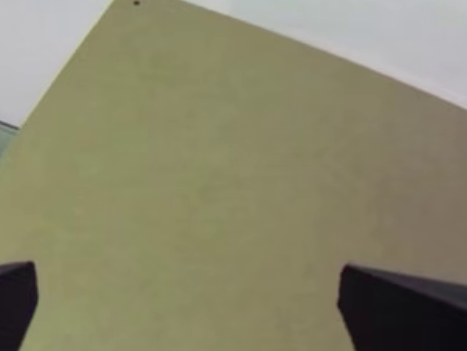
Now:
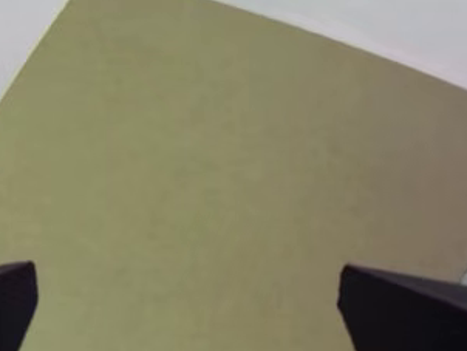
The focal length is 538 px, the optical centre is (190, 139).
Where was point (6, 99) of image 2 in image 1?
[38, 111]
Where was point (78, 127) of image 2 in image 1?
[109, 140]
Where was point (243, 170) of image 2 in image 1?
[268, 189]
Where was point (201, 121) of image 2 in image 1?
[229, 139]
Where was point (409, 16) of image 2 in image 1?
[433, 44]
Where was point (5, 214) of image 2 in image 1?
[35, 221]
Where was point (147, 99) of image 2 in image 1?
[177, 116]
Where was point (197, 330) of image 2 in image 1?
[218, 341]
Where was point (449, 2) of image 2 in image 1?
out of view
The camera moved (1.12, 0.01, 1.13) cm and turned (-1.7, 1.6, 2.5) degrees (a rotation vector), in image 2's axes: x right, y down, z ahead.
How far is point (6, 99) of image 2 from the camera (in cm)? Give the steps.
Same point in image 1: (38, 111)
Lens distortion: too large to triangulate
Depth ≈ 43.9 cm
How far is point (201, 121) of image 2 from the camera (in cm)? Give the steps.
Same point in image 1: (229, 139)
Lens distortion: small
With the camera's turn undone = (229, 139) rotated by (1.7, -1.6, -2.5) degrees = (214, 122)
Parallax in x = 214 − 201 = 13 px
Pixels from centre = 214 − 190 = 24 px
Depth = (focal length × move right − pixels from centre × move ahead) ÷ parallax = (538 × 1.12 − 24 × 1.13) ÷ 13 = (602.56 − 27.12) ÷ 13 = 575.44 ÷ 13 = 44.3 cm
